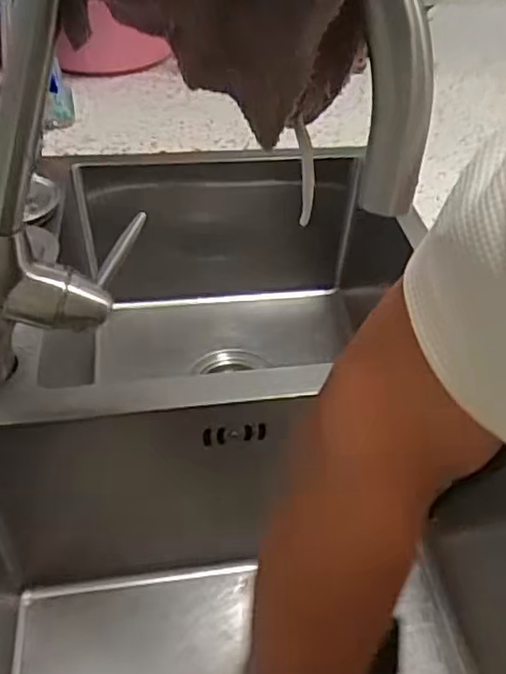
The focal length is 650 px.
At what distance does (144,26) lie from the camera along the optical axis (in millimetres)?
289

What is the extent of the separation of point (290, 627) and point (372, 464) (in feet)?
0.30

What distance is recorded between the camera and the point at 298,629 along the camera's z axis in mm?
323

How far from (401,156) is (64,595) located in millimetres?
490

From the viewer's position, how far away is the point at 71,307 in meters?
0.43

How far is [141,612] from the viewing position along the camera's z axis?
1.912 ft

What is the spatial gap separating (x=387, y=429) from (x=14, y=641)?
0.42 metres

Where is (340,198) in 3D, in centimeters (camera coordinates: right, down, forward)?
(13.9, -22.0, 101.6)

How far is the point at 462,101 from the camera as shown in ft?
2.80

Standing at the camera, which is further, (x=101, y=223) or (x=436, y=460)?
(x=101, y=223)

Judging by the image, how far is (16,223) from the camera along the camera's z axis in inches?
15.26

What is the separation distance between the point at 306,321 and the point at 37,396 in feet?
1.35

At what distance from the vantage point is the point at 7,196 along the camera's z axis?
1.197ft

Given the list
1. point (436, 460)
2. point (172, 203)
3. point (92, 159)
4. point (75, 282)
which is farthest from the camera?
point (172, 203)

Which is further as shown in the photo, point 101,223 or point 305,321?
point 101,223

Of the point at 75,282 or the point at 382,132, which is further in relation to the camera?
the point at 75,282

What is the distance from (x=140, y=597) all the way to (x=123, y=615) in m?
0.02

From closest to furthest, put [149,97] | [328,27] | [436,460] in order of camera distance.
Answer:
[328,27] < [436,460] < [149,97]

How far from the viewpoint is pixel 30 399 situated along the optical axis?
0.48 meters

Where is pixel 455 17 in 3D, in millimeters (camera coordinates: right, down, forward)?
(366, -574, 1115)

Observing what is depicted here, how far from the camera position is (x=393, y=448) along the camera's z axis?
0.29 meters

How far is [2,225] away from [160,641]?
1.220 ft

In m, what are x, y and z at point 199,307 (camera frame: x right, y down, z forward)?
(-0.068, -0.039, 0.833)
